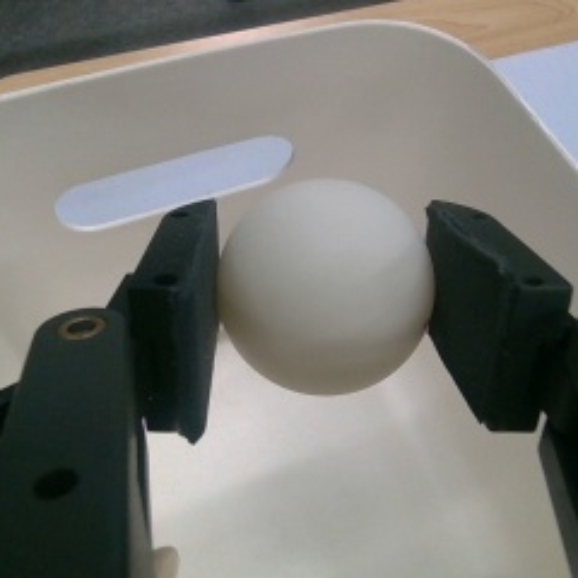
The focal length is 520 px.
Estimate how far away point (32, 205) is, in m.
0.161
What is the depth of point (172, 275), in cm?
8.5
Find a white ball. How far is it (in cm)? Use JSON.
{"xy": [326, 275], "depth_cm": 9.9}
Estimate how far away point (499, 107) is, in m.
0.145
